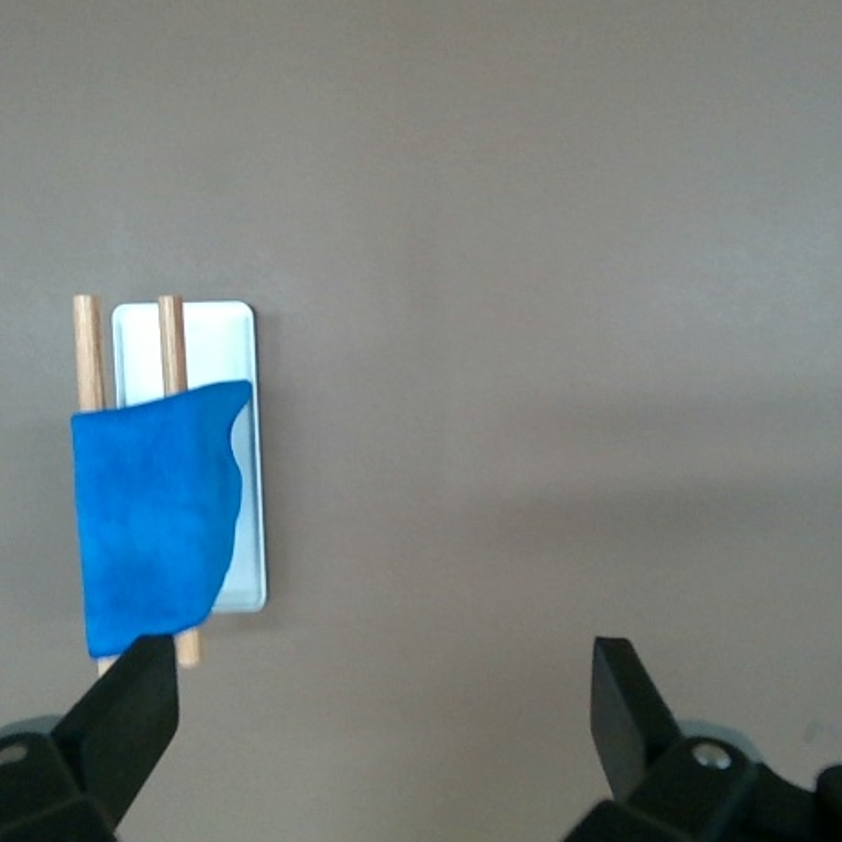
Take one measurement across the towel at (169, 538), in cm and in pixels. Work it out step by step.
Physical size ~ 15.0 cm
Endpoints: (159, 400), (177, 632)
Apparent size = sqrt((177 - 159)**2 + (632 - 400)**2) = 233 px
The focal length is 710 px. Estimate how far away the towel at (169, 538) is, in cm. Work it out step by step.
Distance from the camera = focal length * physical size / apparent size = 710 * 15.0 / 233 = 45.7 cm
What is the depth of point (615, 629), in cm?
57.9
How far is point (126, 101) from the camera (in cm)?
53.5
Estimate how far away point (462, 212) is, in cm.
54.9
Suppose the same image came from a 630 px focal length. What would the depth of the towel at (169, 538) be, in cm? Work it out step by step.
Distance from the camera = focal length * physical size / apparent size = 630 * 15.0 / 233 = 40.6 cm
